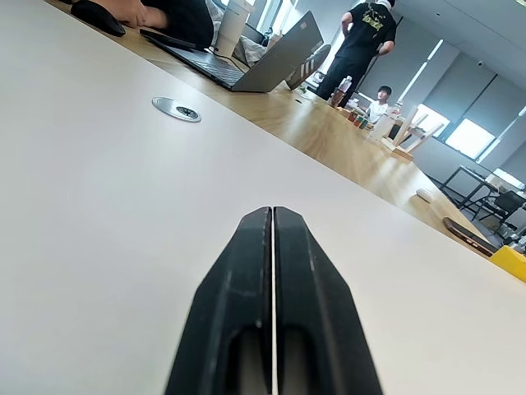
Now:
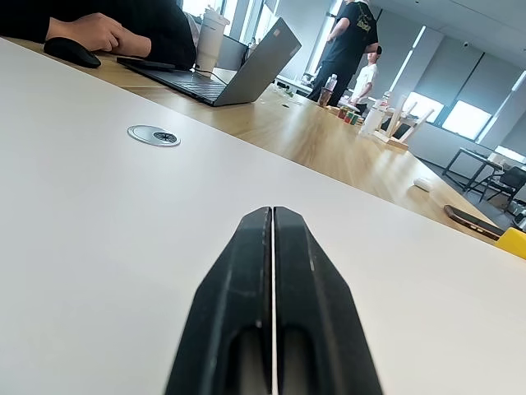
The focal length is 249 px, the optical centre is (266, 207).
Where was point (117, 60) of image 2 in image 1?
[141, 32]
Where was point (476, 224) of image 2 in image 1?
[472, 238]
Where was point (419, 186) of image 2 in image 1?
[421, 196]
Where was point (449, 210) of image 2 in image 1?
[448, 222]
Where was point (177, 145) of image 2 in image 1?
[198, 121]
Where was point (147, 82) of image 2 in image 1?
[169, 58]
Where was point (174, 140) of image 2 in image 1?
[195, 116]
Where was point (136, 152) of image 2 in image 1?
[160, 124]
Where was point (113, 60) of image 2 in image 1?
[136, 31]
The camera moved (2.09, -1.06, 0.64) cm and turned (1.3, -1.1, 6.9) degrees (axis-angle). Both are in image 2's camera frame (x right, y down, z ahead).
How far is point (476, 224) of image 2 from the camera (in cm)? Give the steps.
Same point in image 1: (472, 238)
Lens distortion: small
Corrected for the turn = (472, 238) rotated by (-1.3, 1.1, -6.9) degrees = (483, 219)
Shift in x = 483 - 476 = 7 px, too small to triangulate
Estimated depth ~ 51.6 cm
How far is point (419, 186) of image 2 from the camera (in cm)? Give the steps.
Same point in image 1: (421, 196)
Lens distortion: small
Corrected for the turn = (421, 196) rotated by (-1.3, 1.1, -6.9) degrees = (425, 183)
Shift in x = 425 - 419 = 6 px, too small to triangulate
Estimated depth ~ 67.1 cm
